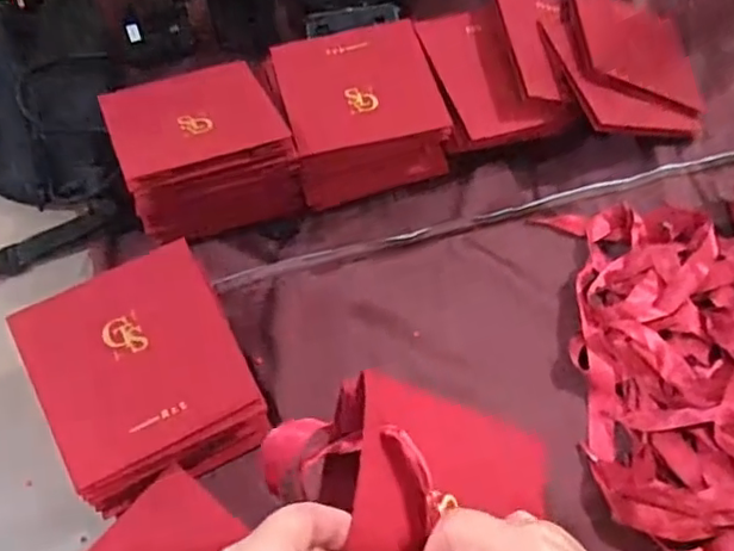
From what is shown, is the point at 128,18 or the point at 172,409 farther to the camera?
the point at 128,18

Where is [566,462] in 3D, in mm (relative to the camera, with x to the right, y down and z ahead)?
(159, 148, 561)

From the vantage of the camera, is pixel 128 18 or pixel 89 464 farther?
pixel 128 18

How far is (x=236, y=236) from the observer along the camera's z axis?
0.659 meters

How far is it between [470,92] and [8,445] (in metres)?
0.504

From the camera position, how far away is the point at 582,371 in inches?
23.16

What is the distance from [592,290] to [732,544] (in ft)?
0.751

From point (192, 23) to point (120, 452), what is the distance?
0.476 meters

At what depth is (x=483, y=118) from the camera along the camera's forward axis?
2.168ft

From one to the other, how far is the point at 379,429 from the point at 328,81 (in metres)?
0.390

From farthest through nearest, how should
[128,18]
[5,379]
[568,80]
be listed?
[128,18], [568,80], [5,379]

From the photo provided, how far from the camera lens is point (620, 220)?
655 mm

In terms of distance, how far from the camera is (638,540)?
1.746ft

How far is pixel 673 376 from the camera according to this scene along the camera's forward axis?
1.860ft

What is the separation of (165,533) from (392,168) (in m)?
0.362

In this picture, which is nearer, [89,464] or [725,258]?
[89,464]

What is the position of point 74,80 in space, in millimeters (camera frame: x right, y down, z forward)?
(-297, -198, 719)

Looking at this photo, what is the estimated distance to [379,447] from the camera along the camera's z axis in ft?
1.199

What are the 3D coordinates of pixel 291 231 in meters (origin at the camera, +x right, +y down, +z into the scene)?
(-0.071, -0.041, 0.664)

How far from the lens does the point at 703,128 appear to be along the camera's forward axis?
28.72 inches

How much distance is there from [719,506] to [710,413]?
0.067m

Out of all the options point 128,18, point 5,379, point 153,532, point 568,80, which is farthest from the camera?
point 128,18

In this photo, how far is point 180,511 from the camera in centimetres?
50.2
